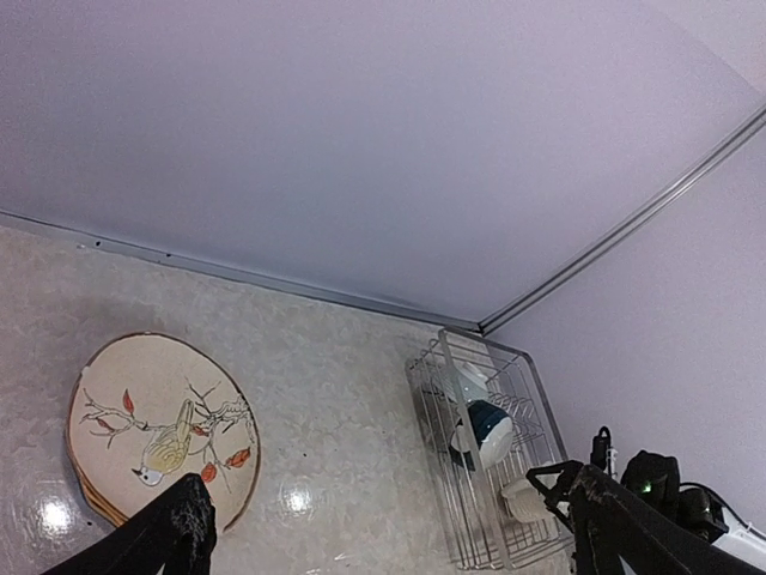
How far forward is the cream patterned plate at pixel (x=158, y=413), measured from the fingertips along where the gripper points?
About 19.8 cm along the axis.
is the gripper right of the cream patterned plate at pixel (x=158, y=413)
yes
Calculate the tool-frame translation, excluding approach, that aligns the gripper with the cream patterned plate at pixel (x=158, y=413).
You'd move 21.1 cm to the left and 17.0 cm down.
